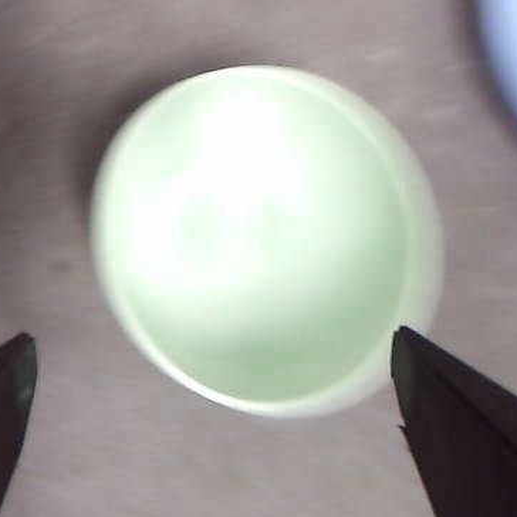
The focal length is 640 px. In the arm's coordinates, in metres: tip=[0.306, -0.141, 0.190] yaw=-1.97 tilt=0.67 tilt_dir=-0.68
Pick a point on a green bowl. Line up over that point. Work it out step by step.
Green bowl: at (264, 222)
Where the gripper would land: (154, 362)
Error right in the picture ≈ 0.055 m
Error up in the picture ≈ 0.065 m
Picture right, in the arm's axes = (cos(yaw), sin(yaw)) = (cos(-1.97), sin(-1.97)) = (-0.389, -0.921)
Picture up, in the arm's axes = (-sin(yaw), cos(yaw)) = (0.921, -0.389)
Move = error right × picture right + error up × picture up = 0.055 × (-0.389, -0.921) + 0.065 × (0.921, -0.389) = (0.038, -0.076) m
Goal = tip + move = (0.306, -0.141) + (0.038, -0.076) = (0.344, -0.217) m
Length of the move = √(0.038² + (-0.076)²) = 0.085 m
Already lined up (within 0.02 m)? 0.085 ≥ 0.02, so no
